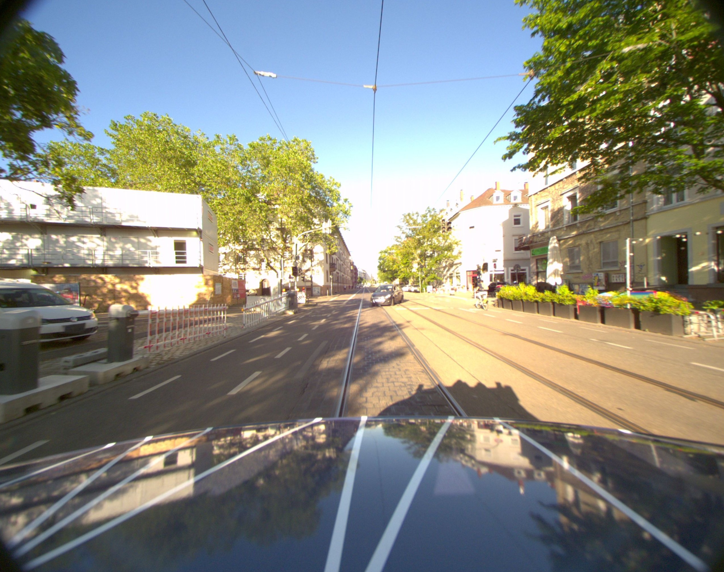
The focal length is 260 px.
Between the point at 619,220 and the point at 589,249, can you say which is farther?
the point at 589,249

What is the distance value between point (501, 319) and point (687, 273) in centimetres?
1010

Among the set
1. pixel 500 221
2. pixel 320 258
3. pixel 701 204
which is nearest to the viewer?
pixel 701 204

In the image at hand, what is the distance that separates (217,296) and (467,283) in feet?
106

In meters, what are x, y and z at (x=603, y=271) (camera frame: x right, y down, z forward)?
(14.80, -0.86, 15.62)

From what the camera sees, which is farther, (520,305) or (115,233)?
(115,233)

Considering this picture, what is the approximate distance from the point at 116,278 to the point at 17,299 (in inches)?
494

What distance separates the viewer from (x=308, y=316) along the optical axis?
15316 millimetres

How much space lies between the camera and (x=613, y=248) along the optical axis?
1511cm

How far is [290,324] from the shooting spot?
12.4m

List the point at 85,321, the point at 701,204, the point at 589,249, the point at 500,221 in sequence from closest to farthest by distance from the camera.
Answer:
the point at 85,321 < the point at 701,204 < the point at 589,249 < the point at 500,221

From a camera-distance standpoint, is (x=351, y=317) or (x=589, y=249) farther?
(x=589, y=249)

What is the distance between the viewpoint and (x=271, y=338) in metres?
8.96

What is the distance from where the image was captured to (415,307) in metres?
17.2

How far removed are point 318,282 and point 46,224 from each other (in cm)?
2819

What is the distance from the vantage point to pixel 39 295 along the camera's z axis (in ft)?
25.1

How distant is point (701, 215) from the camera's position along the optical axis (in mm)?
11033

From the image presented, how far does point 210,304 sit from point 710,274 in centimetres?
2712

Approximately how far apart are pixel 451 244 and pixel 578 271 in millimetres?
26231

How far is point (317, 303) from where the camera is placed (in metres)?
24.7

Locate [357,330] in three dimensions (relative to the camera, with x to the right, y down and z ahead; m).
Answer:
(-0.19, 1.69, 9.89)

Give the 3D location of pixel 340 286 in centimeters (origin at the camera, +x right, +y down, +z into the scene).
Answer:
(-537, 10, 6307)

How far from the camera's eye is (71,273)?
58.0ft
